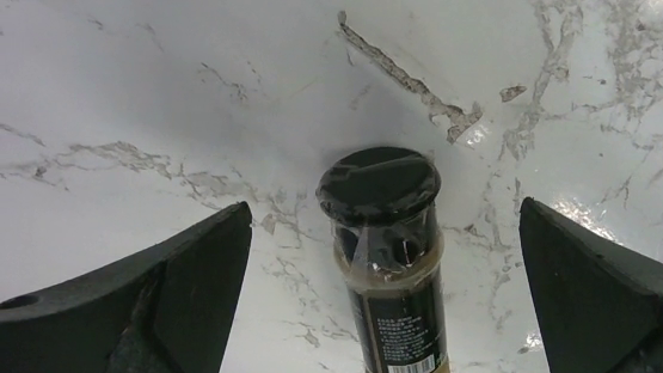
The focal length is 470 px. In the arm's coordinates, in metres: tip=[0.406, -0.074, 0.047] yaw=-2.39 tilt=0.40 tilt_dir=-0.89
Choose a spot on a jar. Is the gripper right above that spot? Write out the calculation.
Jar: pixel (378, 193)
Spot straight below the gripper: (383, 207)
Error right in the image ≈ -0.001 m
Error up in the image ≈ 0.001 m
Image right, in the arm's axes = (cos(yaw), sin(yaw)) = (cos(-2.39), sin(-2.39)) = (-0.731, -0.683)
Image up, in the arm's axes = (-sin(yaw), cos(yaw)) = (0.683, -0.731)
Move = error right × image right + error up × image up = -0.001 × (-0.731, -0.683) + 0.001 × (0.683, -0.731) = (0.001, 0.000) m
Target = tip + move = (0.406, -0.074) + (0.001, 0.000) = (0.407, -0.074) m
Distance to move = √(0.001² + 0.000²) = 0.001 m
Lined up (within 0.02 m)? 0.001 < 0.02, so yes
